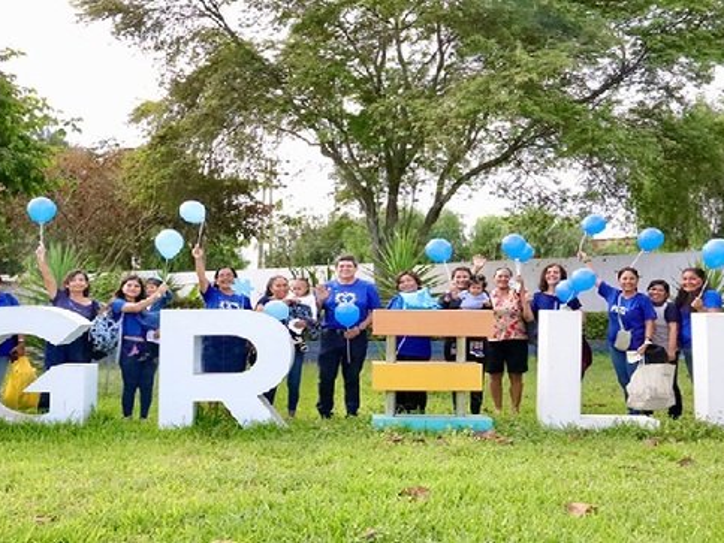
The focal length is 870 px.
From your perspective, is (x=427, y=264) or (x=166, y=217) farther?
(x=166, y=217)

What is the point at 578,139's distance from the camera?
15258 millimetres

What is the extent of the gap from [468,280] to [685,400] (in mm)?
3044

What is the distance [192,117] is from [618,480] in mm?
13938

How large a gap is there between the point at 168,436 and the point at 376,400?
323 cm

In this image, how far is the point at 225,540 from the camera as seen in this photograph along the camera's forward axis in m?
3.67

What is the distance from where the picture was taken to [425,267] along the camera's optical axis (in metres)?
13.9

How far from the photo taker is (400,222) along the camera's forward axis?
65.1 ft

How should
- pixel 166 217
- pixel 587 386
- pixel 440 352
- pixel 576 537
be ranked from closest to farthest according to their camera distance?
pixel 576 537
pixel 587 386
pixel 440 352
pixel 166 217

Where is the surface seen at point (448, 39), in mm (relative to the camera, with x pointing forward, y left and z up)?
(16885, -1666, 4493)

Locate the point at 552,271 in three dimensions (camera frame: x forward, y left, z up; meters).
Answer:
(7.89, -1.73, 0.00)

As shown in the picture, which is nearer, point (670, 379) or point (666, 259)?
point (670, 379)

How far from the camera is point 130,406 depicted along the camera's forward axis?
7.31m

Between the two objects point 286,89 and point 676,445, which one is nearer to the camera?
point 676,445

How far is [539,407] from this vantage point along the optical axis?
696cm

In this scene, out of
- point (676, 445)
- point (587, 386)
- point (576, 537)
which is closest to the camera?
point (576, 537)

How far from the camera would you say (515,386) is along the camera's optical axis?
26.0 ft

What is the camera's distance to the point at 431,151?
16.7 meters

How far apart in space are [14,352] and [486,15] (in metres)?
11.1

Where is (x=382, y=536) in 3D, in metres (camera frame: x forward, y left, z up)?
(3.74, -0.09, -1.14)

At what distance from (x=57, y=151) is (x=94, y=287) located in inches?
219

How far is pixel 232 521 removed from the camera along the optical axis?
12.9 ft

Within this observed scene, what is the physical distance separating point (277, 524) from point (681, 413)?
4.82 metres
